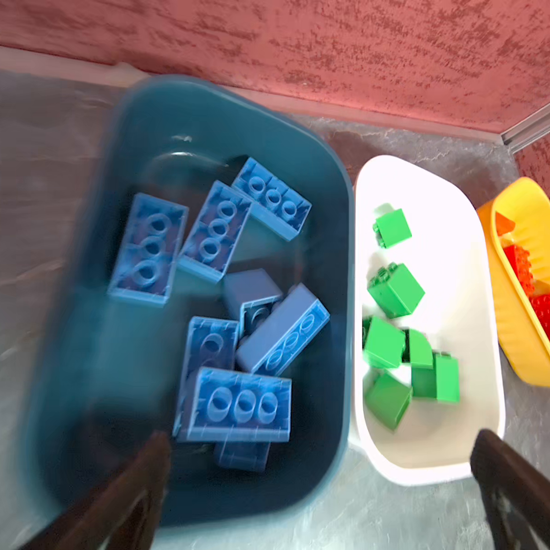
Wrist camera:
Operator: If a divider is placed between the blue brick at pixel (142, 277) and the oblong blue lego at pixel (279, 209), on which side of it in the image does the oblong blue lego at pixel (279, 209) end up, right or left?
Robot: right
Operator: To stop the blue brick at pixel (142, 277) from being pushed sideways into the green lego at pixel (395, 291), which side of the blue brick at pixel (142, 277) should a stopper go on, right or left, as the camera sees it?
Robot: right
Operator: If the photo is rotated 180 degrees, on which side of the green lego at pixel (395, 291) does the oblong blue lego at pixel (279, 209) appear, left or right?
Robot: right
